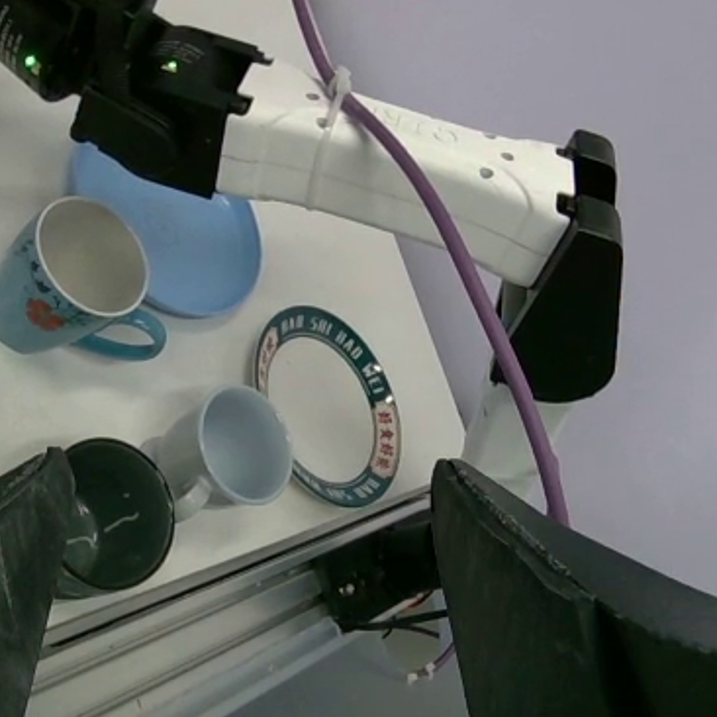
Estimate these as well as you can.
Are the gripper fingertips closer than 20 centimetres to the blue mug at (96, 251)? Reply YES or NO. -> NO.
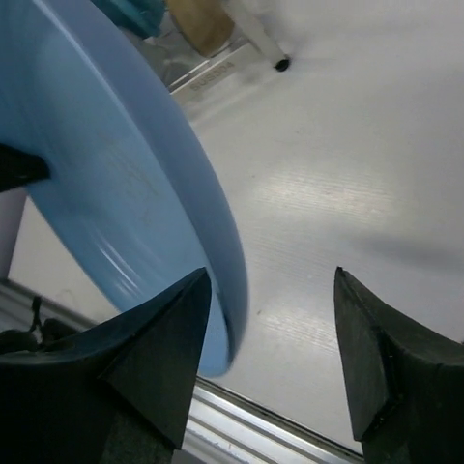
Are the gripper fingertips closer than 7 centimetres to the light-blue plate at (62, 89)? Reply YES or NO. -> NO.
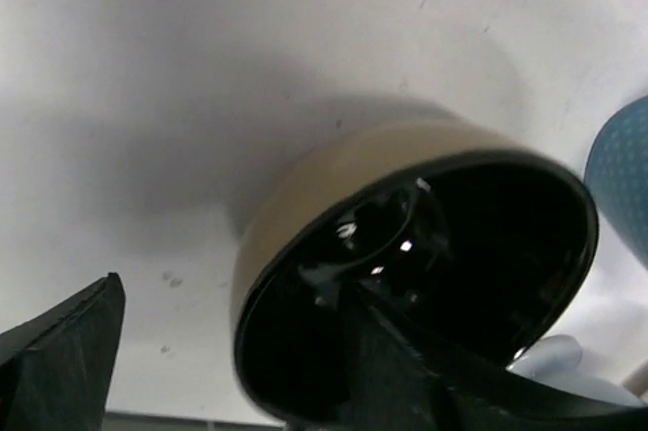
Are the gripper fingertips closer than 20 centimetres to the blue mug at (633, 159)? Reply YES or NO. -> YES.
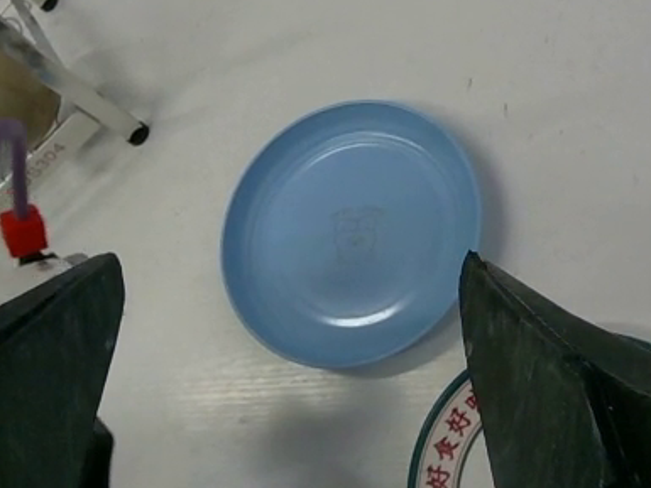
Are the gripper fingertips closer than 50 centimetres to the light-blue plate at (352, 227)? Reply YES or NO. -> YES.
